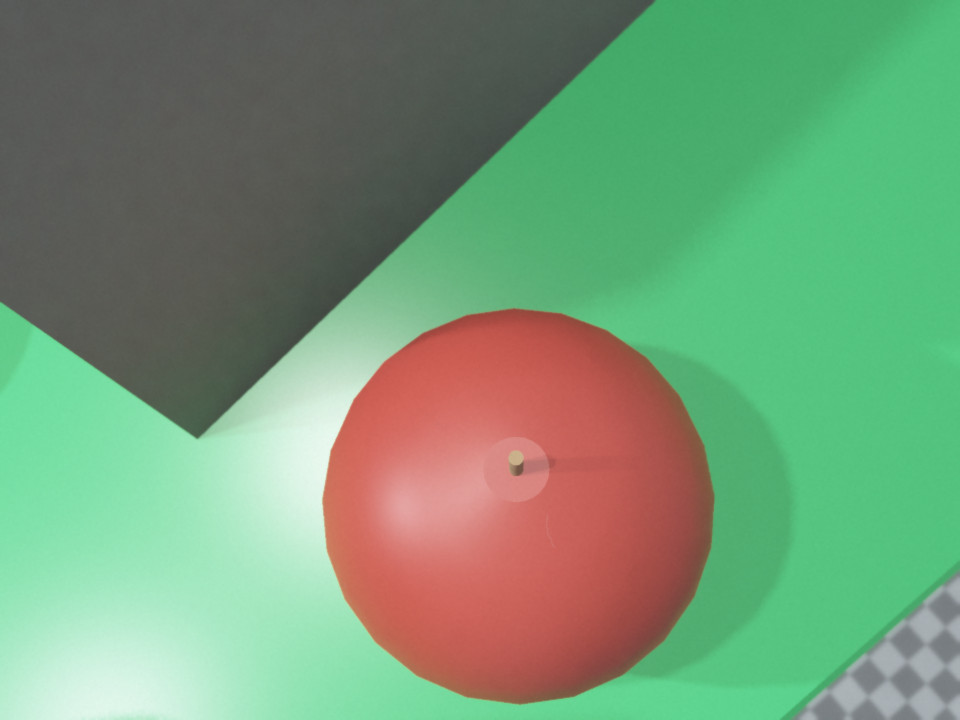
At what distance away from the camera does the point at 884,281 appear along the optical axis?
264 mm

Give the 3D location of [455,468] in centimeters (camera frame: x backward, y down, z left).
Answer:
(-18.0, 1.9, 0.4)

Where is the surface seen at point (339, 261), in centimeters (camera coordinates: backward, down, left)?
(-24.9, -2.4, 3.4)

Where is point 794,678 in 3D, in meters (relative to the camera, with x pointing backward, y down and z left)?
(-0.237, 0.074, -0.073)

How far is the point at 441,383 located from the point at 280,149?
53 mm

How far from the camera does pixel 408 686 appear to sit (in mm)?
240

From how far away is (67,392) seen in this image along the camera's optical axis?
10.39 inches

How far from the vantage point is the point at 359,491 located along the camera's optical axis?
7.45 inches

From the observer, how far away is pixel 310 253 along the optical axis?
234mm

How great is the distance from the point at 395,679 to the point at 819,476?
0.113 m

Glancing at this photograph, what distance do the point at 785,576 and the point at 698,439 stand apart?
0.209ft

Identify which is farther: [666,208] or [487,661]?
[666,208]

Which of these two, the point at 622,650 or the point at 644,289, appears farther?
the point at 644,289

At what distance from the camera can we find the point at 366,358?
0.864 feet

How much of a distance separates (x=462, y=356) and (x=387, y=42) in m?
0.061

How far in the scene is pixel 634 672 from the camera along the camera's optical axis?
0.239 meters

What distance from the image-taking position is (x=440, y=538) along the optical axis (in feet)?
0.587

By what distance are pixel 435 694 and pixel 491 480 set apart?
8.4 cm

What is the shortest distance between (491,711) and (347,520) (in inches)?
2.94

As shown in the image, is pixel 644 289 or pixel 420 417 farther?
pixel 644 289

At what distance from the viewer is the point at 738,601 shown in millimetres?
243
